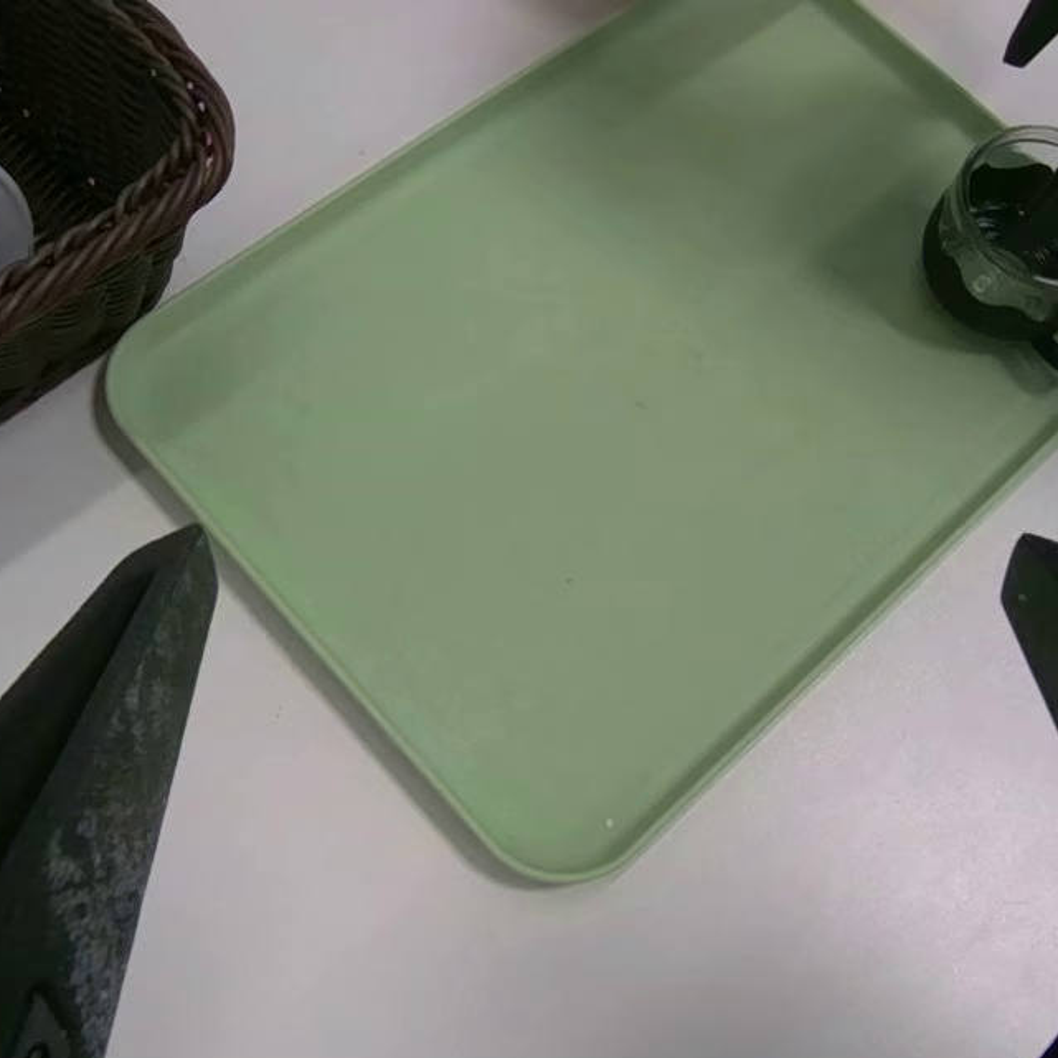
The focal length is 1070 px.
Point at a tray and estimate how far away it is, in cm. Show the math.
Position in the image: (576, 423)
Edges: (423, 140), (881, 615)
Span in the image = sqrt((881 - 423)^2 + (615 - 140)^2) = 660 px
Physical span: about 27.2 cm
Distance from the camera = focal length * physical span / span in the image = 1070 * 27.2 / 660 = 44.1 cm
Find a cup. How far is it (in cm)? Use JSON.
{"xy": [1017, 294], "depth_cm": 40.5}
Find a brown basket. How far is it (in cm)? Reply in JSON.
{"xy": [86, 101], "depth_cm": 38.0}
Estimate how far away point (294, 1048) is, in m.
0.34
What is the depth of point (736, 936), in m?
0.36
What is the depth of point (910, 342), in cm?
44.0
